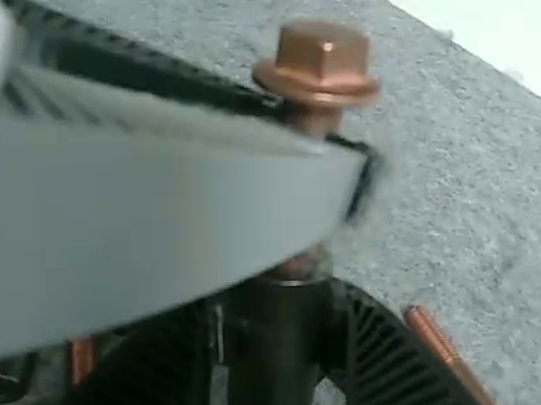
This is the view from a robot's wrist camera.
1. Estimate the real-world distance between the black sleeve @ column 277, row 364 and the spot at pixel column 368, row 372.
about 2 centimetres
2. Estimate the real-world distance between the spot at pixel column 315, row 34 and the spot at pixel column 265, row 401.
about 7 centimetres
3. Estimate the real-world distance between the spot at pixel column 303, row 388 and the spot at pixel column 238, row 312.
about 2 centimetres
4. Estimate the real-world distance between the spot at pixel column 275, row 394 and the spot at pixel column 350, row 104.
about 6 centimetres
5. Compute the depth of the black sleeve @ column 277, row 364 in camera coordinates.
about 11 centimetres
6. Where along the depth axis is the spot at pixel column 275, row 394, counting from the camera?
about 11 centimetres
7. Give me the depth of the spot at pixel column 238, row 312.
about 11 centimetres
